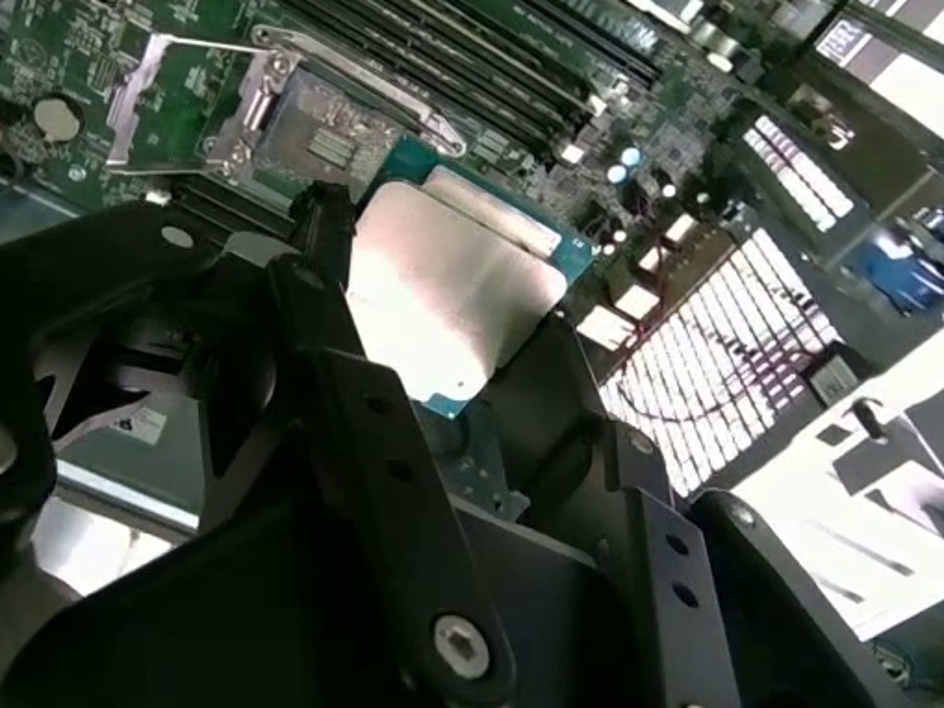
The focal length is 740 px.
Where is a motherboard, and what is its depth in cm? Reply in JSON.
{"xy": [562, 45], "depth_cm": 29.7}
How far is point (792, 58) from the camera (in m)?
0.292
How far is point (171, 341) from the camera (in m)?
0.107
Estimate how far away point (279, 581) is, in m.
0.071
